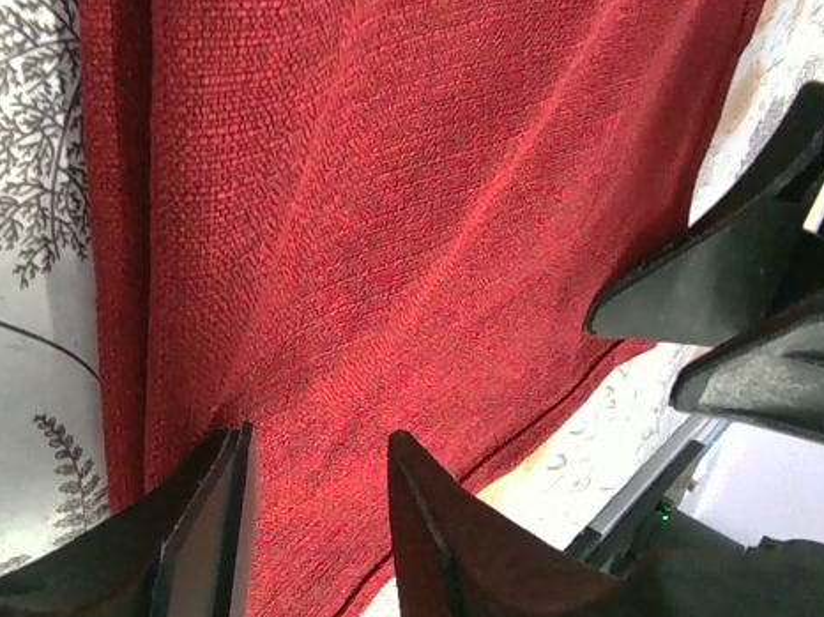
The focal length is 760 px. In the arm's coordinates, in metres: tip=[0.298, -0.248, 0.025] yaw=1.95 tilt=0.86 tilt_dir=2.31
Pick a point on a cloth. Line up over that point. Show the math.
Cloth: pixel (391, 87)
Where the gripper would land: (271, 411)
Offset right in the picture ≈ 0.032 m
Offset up in the picture ≈ 0.059 m
Picture right, in the arm's axes = (cos(yaw), sin(yaw)) = (cos(1.95), sin(1.95)) = (-0.370, 0.929)
Picture up, in the arm's axes = (-sin(yaw), cos(yaw)) = (-0.929, -0.370)
Move = offset right * picture right + offset up * picture up = 0.032 * (-0.370, 0.929) + 0.059 * (-0.929, -0.370) = (-0.067, 0.008) m
Target = tip + move = (0.298, -0.248) + (-0.067, 0.008) = (0.231, -0.240) m
Distance to move = sqrt((-0.067)^2 + 0.008^2) = 0.067 m
Lined up to begin with (within 0.02 m)? 0.067 >= 0.02, so no
